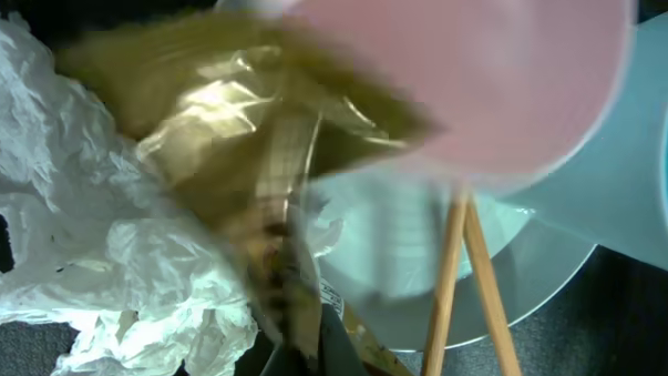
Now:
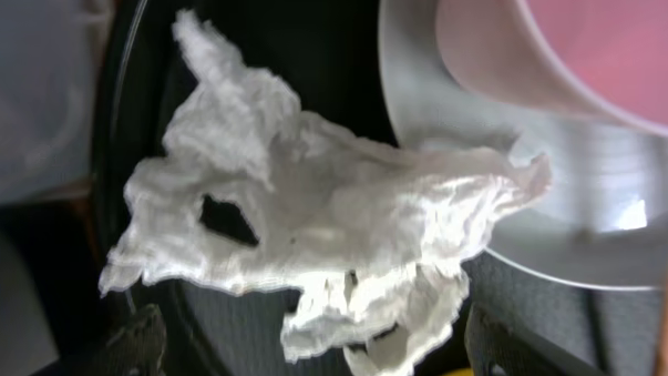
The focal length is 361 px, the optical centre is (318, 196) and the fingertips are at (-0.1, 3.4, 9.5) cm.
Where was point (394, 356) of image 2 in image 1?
out of view
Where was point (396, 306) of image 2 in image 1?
[178, 353]
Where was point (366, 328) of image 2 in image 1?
[147, 375]
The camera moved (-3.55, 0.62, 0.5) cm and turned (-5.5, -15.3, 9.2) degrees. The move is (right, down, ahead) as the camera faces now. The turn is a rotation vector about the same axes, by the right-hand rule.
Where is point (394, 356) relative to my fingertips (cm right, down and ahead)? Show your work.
Match in image 1: out of view, so can't triangulate
Depth by eye ≈ 14.5 cm
Right of the camera = (x - centre x) · depth / focal length = (394 - 318) · 14.5 / 361 = 3.1 cm
Down from the camera = (y - centre y) · depth / focal length = (356 - 196) · 14.5 / 361 = 6.4 cm
Offset = (right, down, depth) - fingertips = (3.1, 6.4, 14.5) - (-0.1, 3.4, 9.5) = (3.2, 3.0, 5.0) cm
Would closing now pinch that exact spot? no
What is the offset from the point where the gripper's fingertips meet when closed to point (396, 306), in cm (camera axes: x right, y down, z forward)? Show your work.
Match in image 1: (178, 353)
Lens distortion: small
With the camera's turn undone = (178, 353) rotated by (5.5, 15.3, -9.2) degrees = (305, 317)
Shift in x = 305 - 396 = -91 px
Pixels from centre = 305 - 318 = -13 px
Depth = (focal length · move right - pixels from centre · move ahead) / shift = (361 · (-3.55) - (-13) · 0.5) / (-91) = (-1281.55 - (-6.5)) / (-91) = -1275.05 / (-91) = 14.0 cm
Right of the camera = (x - centre x) · depth / focal length = (396 - 318) · 14.0 / 361 = 3.0 cm
Down from the camera = (y - centre y) · depth / focal length = (306 - 196) · 14.0 / 361 = 4.3 cm
Offset = (right, down, depth) - fingertips = (3.0, 4.3, 14.0) - (-0.1, 3.4, 9.5) = (3.1, 0.9, 4.5) cm
Would closing now pinch that exact spot? no
